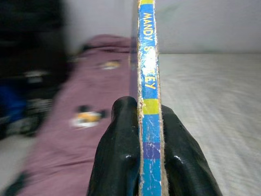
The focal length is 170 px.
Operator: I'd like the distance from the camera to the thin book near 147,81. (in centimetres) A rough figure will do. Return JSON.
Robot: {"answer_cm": 7}
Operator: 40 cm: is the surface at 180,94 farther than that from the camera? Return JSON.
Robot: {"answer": true}
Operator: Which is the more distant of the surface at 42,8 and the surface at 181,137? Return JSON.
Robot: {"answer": "surface at 42,8"}
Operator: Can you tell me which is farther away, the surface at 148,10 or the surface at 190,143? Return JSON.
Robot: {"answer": "surface at 148,10"}
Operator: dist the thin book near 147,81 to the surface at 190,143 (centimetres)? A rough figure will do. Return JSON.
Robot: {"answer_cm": 3}
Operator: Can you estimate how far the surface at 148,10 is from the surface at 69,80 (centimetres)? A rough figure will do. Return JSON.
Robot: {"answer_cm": 77}
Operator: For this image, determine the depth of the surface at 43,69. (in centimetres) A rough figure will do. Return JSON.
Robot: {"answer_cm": 89}
